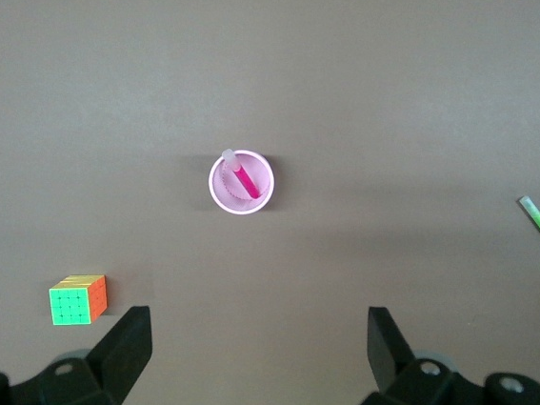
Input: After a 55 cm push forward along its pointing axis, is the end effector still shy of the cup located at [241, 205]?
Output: No
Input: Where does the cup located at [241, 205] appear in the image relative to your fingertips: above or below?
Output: Above
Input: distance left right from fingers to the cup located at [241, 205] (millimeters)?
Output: 53 mm left
